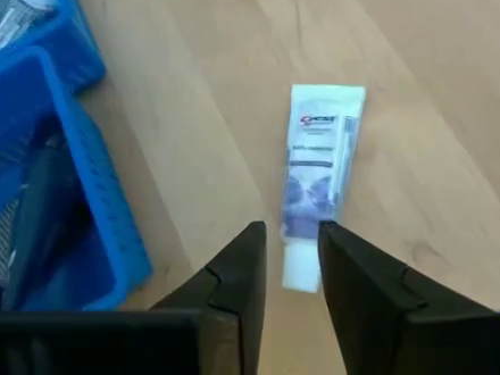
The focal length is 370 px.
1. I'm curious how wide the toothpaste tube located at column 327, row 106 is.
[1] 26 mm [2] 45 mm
1
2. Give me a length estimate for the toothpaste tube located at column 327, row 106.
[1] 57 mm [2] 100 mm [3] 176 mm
2
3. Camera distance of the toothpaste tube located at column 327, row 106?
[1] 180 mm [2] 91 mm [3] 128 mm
1
